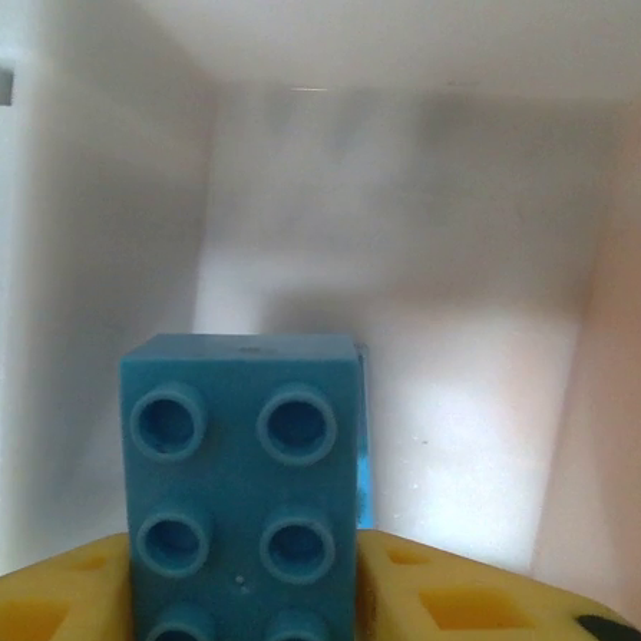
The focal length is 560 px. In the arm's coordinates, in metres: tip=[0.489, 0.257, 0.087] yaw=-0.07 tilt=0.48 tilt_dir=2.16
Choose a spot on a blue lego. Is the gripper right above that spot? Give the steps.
Blue lego: pixel (243, 486)
Spot straight below the gripper: (246, 557)
Offset right in the picture ≈ 0.005 m
Offset up in the picture ≈ 0.017 m
Picture right, in the arm's axes = (cos(yaw), sin(yaw)) = (cos(-0.07), sin(-0.07)) = (0.998, -0.070)
Picture up, in the arm's axes = (-sin(yaw), cos(yaw)) = (0.070, 0.998)
Move = offset right · picture right + offset up · picture up = 0.005 · (0.998, -0.070) + 0.017 · (0.070, 0.998) = (0.006, 0.017) m
Target = tip + move = (0.489, 0.257) + (0.006, 0.017) = (0.495, 0.274) m
Length of the move = √(0.006² + 0.017²) = 0.018 m
Lined up (within 0.02 m)? 0.018 < 0.02, so yes
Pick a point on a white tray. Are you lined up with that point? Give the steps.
White tray: pixel (92, 287)
Spot straight below the gripper: (246, 557)
Offset right in the picture ≈ -0.035 m
Offset up in the picture ≈ 0.046 m
Picture right, in the arm's axes = (cos(yaw), sin(yaw)) = (cos(-0.07), sin(-0.07)) = (0.998, -0.070)
Picture up, in the arm's axes = (-sin(yaw), cos(yaw)) = (0.070, 0.998)
Move = offset right · picture right + offset up · picture up = -0.035 · (0.998, -0.070) + 0.046 · (0.070, 0.998) = (-0.032, 0.048) m
Target = tip + move = (0.489, 0.257) + (-0.032, 0.048) = (0.457, 0.305) m
Length of the move = √((-0.032)² + 0.048²) = 0.058 m
Lined up (within 0.02 m)? 0.058 ≥ 0.02, so no
